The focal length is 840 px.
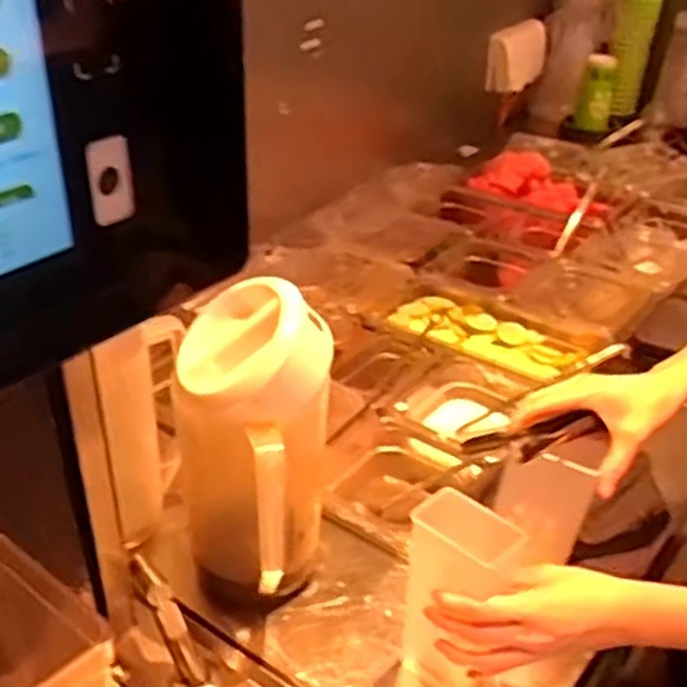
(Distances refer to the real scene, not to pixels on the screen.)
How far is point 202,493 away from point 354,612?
7.68 inches

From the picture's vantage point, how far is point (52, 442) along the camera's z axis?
23.27 inches

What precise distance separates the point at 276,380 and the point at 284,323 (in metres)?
0.048

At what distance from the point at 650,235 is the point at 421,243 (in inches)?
14.65

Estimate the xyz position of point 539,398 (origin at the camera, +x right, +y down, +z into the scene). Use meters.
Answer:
(0.167, 0.049, 0.733)

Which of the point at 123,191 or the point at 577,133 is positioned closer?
the point at 123,191

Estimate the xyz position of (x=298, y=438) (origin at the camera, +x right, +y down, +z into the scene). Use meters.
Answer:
(-0.038, 0.082, 0.710)

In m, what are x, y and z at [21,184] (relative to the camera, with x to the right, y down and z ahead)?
(-0.125, -0.061, 0.324)

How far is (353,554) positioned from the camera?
33.05 inches

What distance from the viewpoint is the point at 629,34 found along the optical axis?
6.063 ft

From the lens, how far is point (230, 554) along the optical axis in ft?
2.465

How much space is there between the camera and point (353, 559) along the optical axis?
838mm

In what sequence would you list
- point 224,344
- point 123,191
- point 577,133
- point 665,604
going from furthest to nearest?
point 577,133
point 224,344
point 665,604
point 123,191

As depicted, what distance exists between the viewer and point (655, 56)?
75.85 inches

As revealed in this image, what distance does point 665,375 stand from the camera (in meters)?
0.707

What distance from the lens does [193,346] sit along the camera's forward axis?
2.314ft

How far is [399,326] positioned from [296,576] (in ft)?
1.623

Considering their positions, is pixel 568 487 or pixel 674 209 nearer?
pixel 568 487

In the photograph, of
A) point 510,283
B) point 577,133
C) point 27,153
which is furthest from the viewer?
point 577,133

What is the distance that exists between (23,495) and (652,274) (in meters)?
0.995

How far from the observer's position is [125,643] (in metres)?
0.755

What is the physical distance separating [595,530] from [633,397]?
268 mm

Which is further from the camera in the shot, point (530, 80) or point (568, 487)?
point (530, 80)
